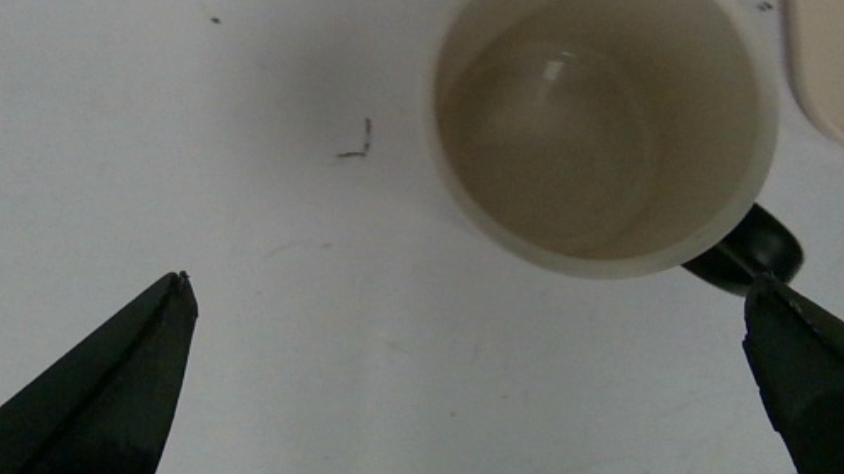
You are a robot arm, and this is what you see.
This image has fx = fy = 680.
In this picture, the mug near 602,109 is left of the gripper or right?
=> I'm going with right.
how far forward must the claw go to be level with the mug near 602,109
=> It's 153mm.
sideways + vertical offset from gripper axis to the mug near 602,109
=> It's 72mm to the right and 51mm down.
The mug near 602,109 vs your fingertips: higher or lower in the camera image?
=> In the camera image, the mug near 602,109 appears higher than the fingertips.
